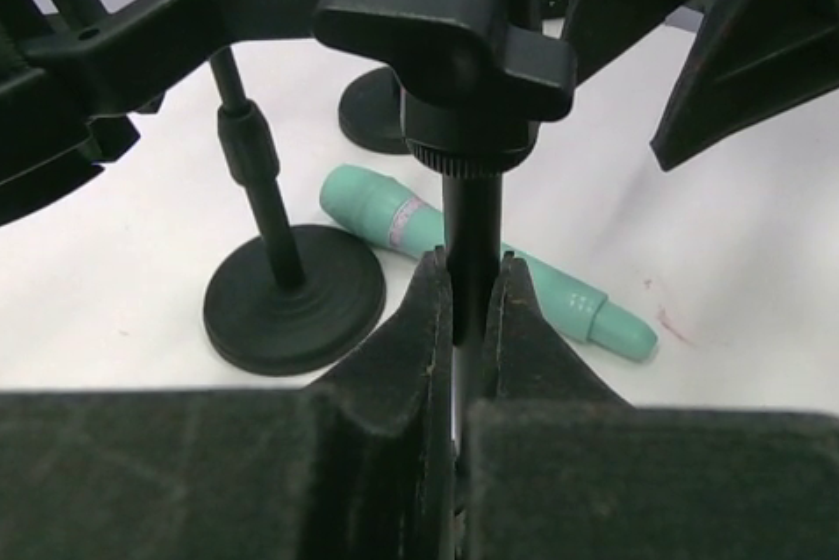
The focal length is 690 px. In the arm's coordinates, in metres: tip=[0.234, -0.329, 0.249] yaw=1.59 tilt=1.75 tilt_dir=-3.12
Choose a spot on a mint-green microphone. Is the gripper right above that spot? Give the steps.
Mint-green microphone: at (367, 202)
Spot straight below the gripper: (480, 275)
Offset right in the image ≈ -0.085 m
Offset up in the image ≈ 0.230 m
Image right, in the arm's axes = (cos(yaw), sin(yaw)) = (cos(1.59), sin(1.59)) = (-0.019, 1.000)
Image up, in the arm's axes = (-sin(yaw), cos(yaw)) = (-1.000, -0.019)
Move = offset right × image right + offset up × image up = -0.085 × (-0.019, 1.000) + 0.230 × (-1.000, -0.019) = (-0.228, -0.089) m
Goal = tip + move = (0.234, -0.329) + (-0.228, -0.089) = (0.006, -0.418) m
Distance to move = √((-0.228)² + (-0.089)²) = 0.245 m
Lined up (within 0.02 m)? 0.245 ≥ 0.02, so no
